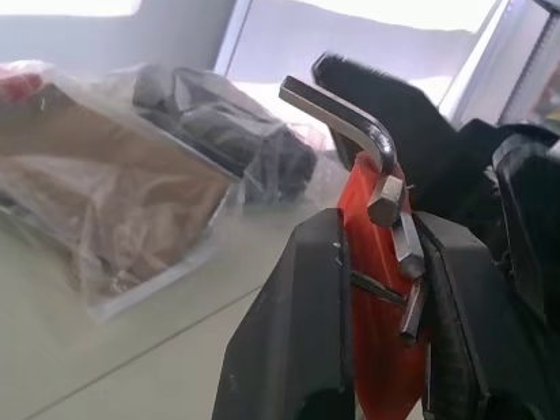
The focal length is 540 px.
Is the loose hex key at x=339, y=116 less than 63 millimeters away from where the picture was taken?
nope
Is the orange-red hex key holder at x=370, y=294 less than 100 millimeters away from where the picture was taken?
yep
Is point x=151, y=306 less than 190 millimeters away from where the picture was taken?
nope
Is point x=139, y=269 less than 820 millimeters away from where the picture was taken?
yep
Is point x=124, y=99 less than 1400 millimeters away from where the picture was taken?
yep
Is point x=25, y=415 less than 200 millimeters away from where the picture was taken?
nope
